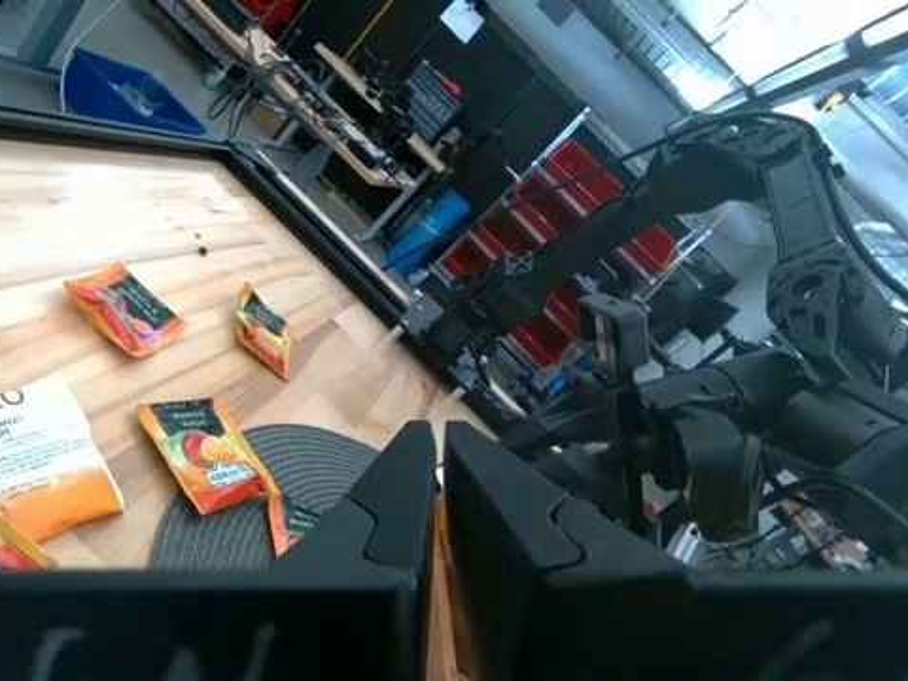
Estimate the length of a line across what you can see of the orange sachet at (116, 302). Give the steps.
Physical size ≈ 6.5 cm
Opposite edges: (90, 276), (161, 347)
Size in pixels = √((161 - 90)² + (347 - 276)²) = 100 px
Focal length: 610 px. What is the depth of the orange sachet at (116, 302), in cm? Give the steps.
Depth = focal length · physical size / size in pixels = 610 · 6.5 / 100 = 39.6 cm
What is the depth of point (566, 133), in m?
4.61
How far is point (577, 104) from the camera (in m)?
4.57
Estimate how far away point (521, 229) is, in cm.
462.2
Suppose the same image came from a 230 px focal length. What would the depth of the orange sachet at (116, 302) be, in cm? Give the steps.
Depth = focal length · physical size / size in pixels = 230 · 6.5 / 100 = 14.9 cm
